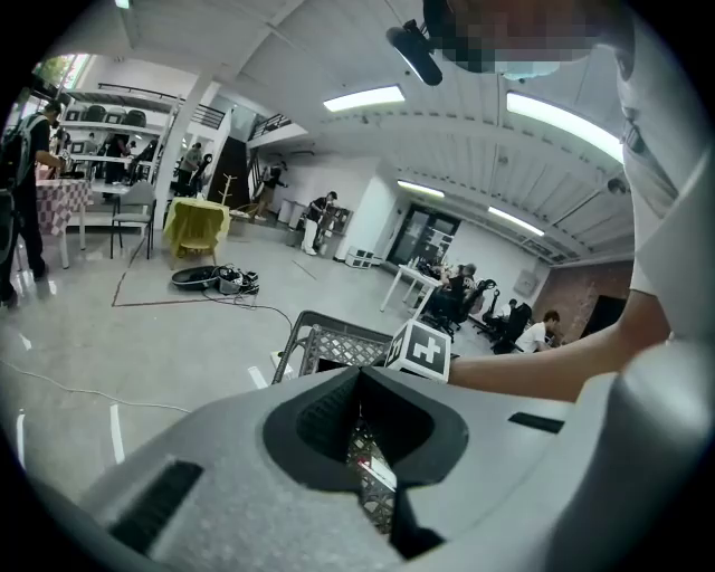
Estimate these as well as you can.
**how much further is the surface at (394, 216) than the surface at (360, 231) from the cam
No need to be exact.**
0.8 metres.

**Say the depth of the basket @ (325, 342). No need to be exact.**
0.5 metres.

**Tell me if the surface at (473, 237) is farther away than the surface at (292, 313). (yes/no)**
Yes.

